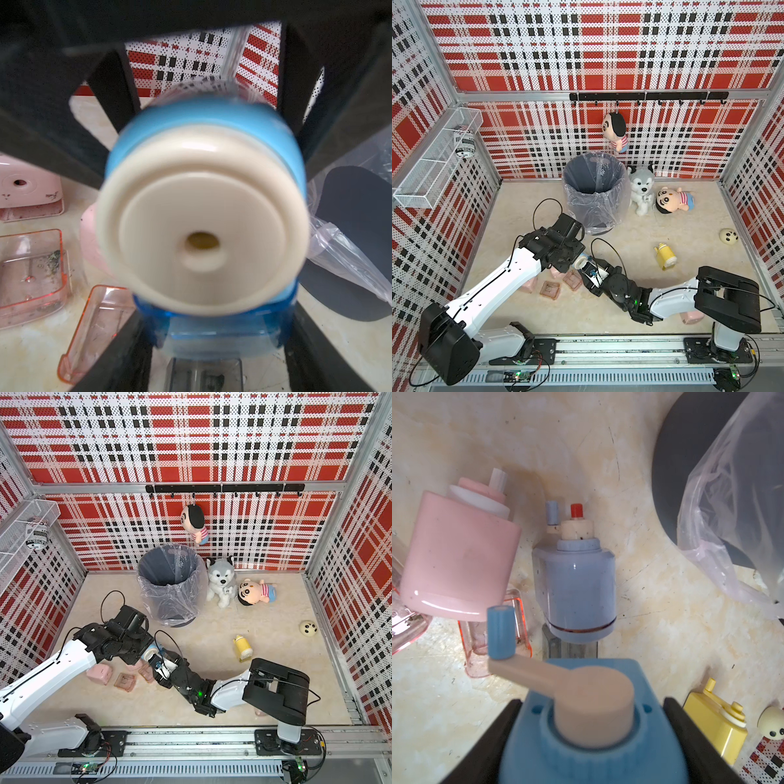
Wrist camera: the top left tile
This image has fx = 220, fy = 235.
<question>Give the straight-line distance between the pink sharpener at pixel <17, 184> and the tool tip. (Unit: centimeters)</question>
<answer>20.4 cm</answer>
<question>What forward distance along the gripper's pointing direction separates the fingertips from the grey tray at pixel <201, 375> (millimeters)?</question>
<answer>39 mm</answer>
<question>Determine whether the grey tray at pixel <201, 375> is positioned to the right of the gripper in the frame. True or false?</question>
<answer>false</answer>
